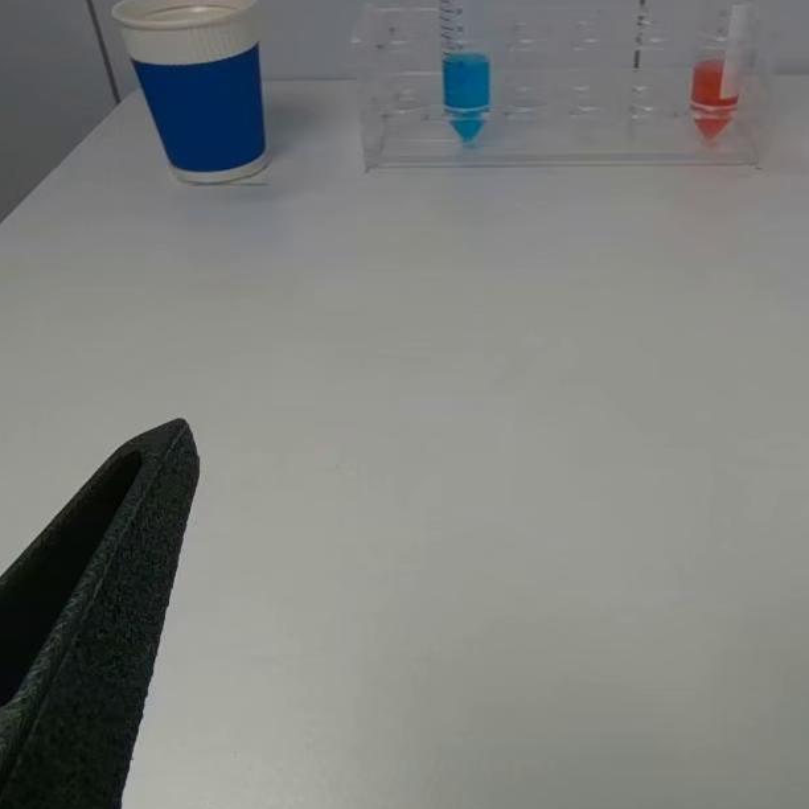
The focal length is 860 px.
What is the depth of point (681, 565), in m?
0.274
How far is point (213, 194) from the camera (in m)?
0.495
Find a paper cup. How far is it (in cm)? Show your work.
Position in the image: (222, 132)
Edges: (144, 92), (261, 85)
Size in the image = sqrt((261 - 144)^2 + (92 - 85)^2) = 117 px
Actual size: about 6.4 cm
Distance from the camera = focal length * actual size / size in the image = 860 * 6.4 / 117 = 47.0 cm
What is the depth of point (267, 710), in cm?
23.9
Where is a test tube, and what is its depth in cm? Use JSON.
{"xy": [463, 60], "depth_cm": 49.2}
